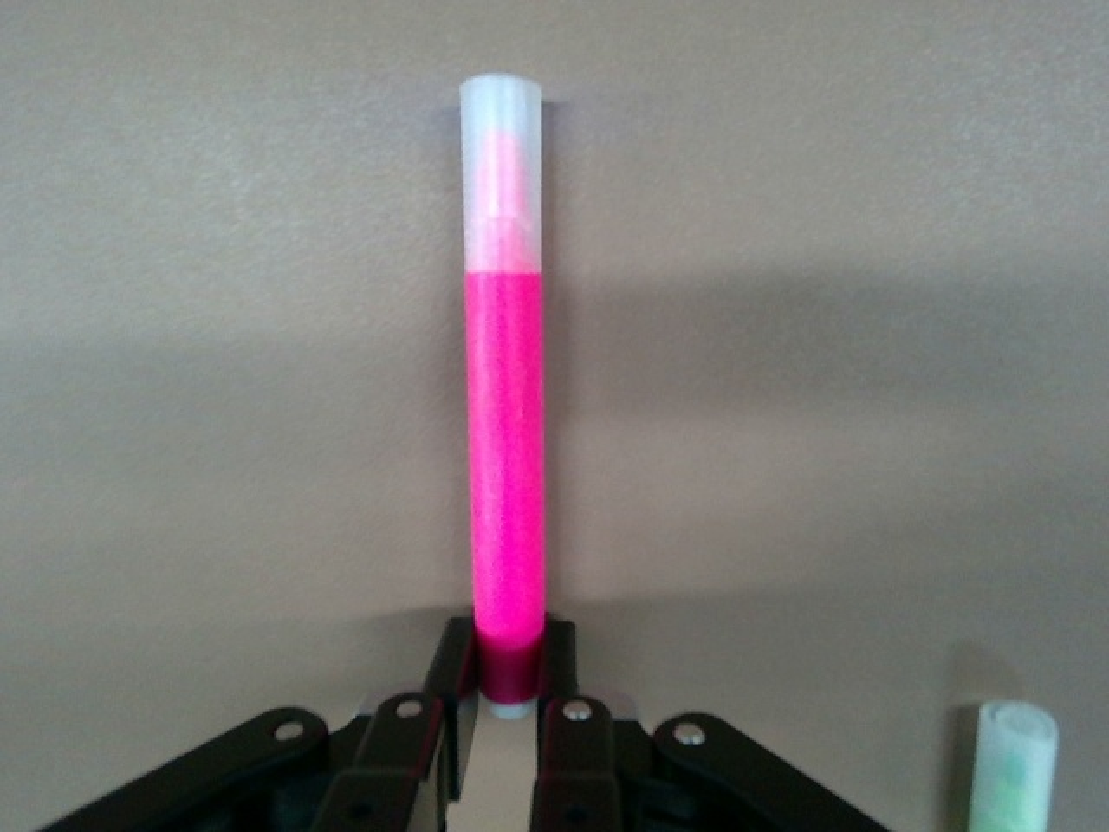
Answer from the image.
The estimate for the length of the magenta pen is 5.1 inches.
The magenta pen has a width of 0.6 inches.
